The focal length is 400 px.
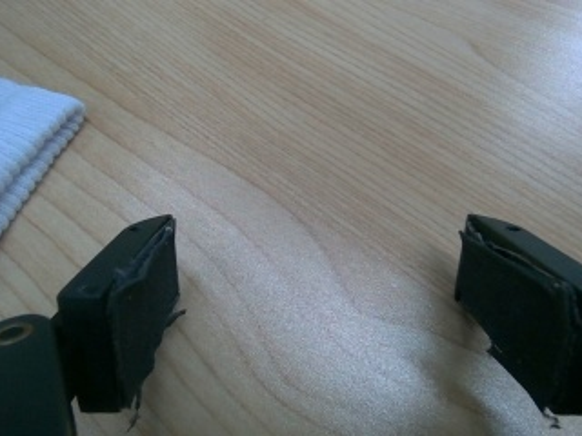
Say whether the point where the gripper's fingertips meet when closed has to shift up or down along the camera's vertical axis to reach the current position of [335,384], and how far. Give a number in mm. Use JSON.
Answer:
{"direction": "down", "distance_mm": 32}

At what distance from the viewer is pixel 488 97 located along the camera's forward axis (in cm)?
13.8

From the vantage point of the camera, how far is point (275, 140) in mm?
129

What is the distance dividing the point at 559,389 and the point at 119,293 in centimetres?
7.4

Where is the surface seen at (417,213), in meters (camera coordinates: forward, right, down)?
(0.118, 0.037, -0.001)

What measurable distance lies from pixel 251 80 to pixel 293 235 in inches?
2.43

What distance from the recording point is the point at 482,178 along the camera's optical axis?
12.3cm

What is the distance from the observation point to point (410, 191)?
121 mm

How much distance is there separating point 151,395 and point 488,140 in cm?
12.5

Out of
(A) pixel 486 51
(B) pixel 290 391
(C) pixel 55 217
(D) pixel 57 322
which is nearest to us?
(D) pixel 57 322

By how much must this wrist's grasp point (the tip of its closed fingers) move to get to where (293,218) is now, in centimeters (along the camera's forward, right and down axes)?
(0.4, -0.6, -0.8)

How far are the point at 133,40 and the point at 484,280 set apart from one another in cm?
14.5

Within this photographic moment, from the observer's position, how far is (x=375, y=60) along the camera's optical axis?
0.145 metres

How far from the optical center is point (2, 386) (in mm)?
49

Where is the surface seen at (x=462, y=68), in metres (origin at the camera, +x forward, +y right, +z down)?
(0.144, 0.062, -0.055)

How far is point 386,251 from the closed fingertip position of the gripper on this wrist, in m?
0.020

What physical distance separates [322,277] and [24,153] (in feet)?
0.308

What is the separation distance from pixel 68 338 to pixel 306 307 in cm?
5.8

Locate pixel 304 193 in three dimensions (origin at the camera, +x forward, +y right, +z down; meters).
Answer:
(0.120, 0.004, -0.007)

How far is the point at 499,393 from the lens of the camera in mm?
96

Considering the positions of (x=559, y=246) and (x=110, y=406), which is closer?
(x=110, y=406)

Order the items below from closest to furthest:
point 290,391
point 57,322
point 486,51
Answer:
point 57,322
point 290,391
point 486,51

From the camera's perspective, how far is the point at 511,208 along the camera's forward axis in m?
0.119

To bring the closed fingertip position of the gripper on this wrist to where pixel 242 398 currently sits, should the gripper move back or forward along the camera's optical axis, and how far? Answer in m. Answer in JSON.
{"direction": "back", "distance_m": 0.018}

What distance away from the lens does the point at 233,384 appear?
0.096 meters

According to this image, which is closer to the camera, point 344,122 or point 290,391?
point 290,391

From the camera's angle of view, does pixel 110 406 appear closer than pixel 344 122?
Yes
